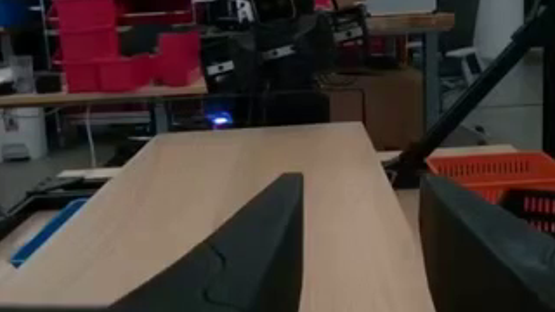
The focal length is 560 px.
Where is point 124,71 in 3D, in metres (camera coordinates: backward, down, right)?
(-2.319, -0.346, -0.621)

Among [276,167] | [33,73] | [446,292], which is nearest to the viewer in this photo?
[446,292]

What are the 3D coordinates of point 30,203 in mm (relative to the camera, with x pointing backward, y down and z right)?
(-789, 63, -331)

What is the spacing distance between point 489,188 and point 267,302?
644 mm

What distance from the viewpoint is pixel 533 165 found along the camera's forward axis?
2.228 feet

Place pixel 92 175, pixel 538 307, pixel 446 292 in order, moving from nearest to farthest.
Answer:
pixel 538 307 → pixel 446 292 → pixel 92 175

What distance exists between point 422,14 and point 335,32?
194.3 centimetres

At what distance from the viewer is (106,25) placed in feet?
7.581

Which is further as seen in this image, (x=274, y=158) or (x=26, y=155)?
(x=26, y=155)

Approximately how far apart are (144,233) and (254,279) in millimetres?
261

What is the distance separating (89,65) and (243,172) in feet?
6.857

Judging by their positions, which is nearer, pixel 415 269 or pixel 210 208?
pixel 415 269

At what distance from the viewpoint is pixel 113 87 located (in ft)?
7.638

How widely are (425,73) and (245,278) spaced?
262.5cm

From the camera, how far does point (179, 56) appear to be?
7.769 ft

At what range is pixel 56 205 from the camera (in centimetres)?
80.5

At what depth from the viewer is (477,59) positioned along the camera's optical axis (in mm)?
4180

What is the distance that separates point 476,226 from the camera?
8.1 cm

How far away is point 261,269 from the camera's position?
0.069 metres

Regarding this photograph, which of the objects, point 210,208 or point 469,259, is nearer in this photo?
point 469,259

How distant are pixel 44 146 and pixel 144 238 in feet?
14.504

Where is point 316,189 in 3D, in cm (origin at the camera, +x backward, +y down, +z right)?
(-35.8, 2.1, 2.5)

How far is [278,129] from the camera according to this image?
1.753 ft
